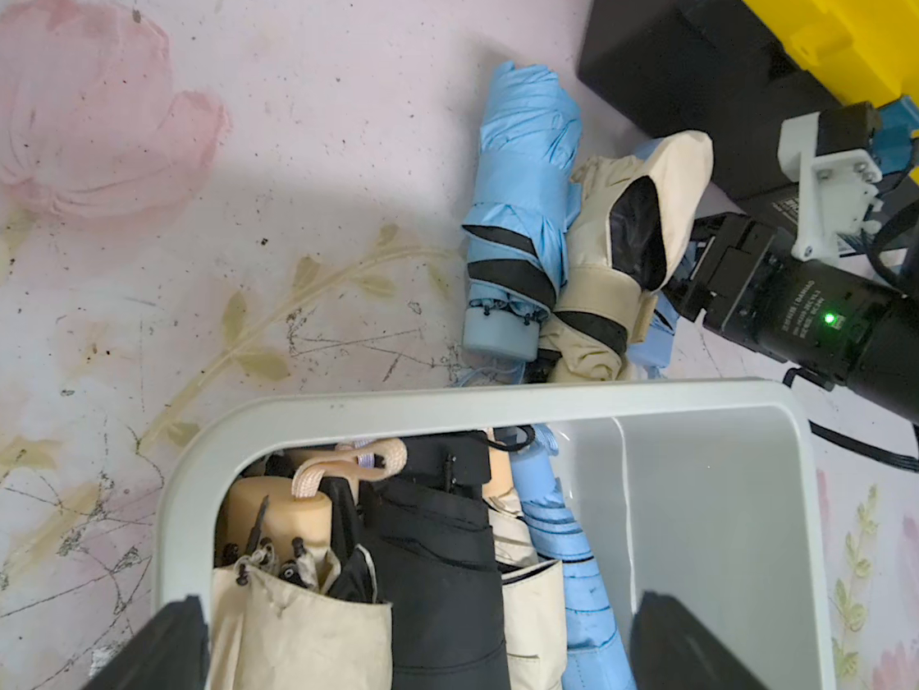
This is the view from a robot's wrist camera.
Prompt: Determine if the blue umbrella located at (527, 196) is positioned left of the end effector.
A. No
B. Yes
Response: A

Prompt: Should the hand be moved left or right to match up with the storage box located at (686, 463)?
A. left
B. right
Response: B

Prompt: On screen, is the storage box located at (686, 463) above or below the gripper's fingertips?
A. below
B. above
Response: B

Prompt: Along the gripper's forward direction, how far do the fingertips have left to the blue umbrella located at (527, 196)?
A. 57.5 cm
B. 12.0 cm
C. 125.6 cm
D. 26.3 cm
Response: D

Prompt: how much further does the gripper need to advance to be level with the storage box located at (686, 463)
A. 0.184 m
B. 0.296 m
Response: A

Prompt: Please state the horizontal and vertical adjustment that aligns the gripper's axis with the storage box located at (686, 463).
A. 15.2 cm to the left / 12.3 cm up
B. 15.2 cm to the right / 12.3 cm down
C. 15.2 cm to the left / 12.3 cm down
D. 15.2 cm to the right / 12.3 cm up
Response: B

